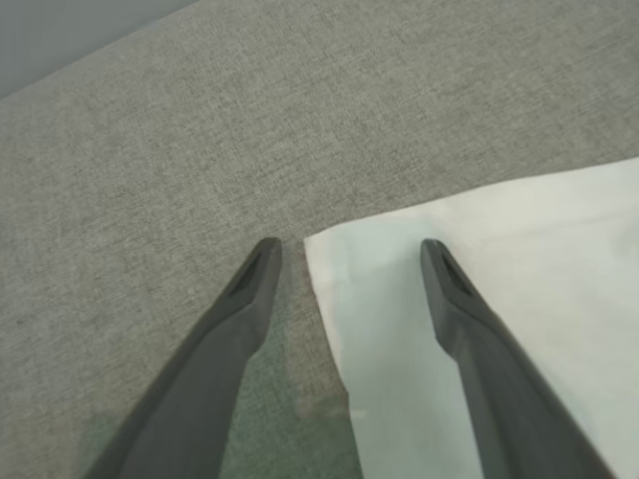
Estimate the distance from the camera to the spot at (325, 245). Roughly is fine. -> 11 centimetres
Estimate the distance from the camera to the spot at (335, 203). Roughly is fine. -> 11 centimetres
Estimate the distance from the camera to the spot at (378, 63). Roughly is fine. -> 12 centimetres
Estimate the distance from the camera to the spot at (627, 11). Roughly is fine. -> 11 centimetres
